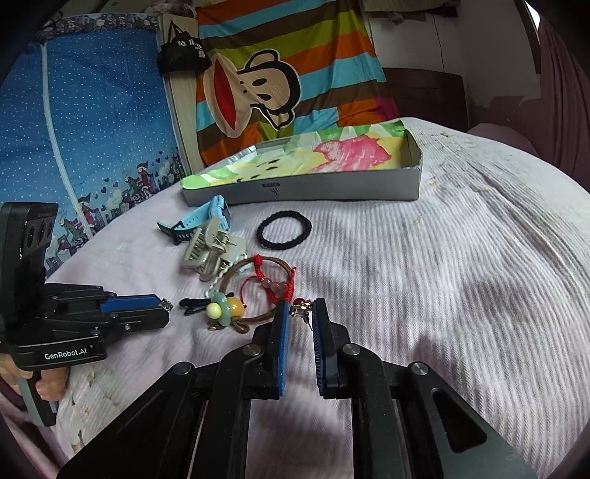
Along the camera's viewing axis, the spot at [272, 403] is 10.3 centimetres out.
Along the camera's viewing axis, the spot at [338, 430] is 8.5 centimetres out.
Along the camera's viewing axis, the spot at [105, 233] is 26.9 centimetres out.
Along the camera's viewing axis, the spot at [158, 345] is 14.1 centimetres out.
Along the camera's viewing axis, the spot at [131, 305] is 14.2 centimetres out.
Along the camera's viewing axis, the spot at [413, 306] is 12.4 centimetres out.
